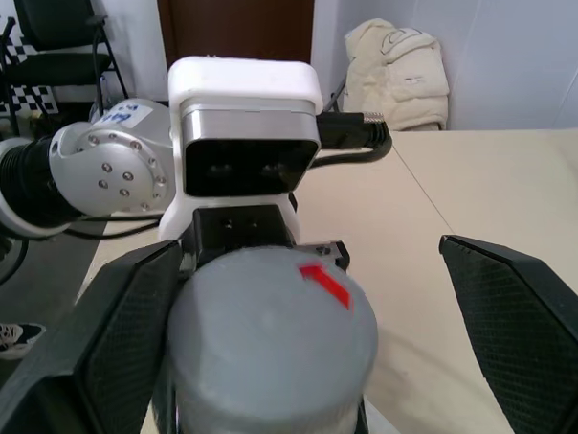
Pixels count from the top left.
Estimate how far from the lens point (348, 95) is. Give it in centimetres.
125.5 centimetres

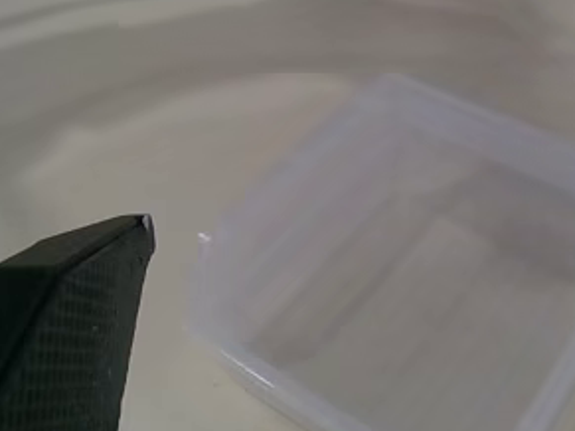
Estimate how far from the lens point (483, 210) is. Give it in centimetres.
27.4 centimetres

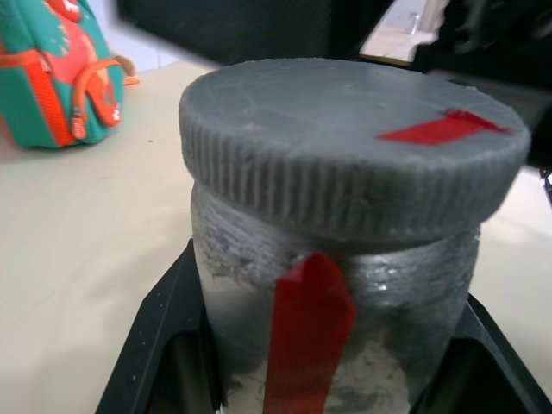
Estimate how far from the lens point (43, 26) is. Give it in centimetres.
33.1 centimetres

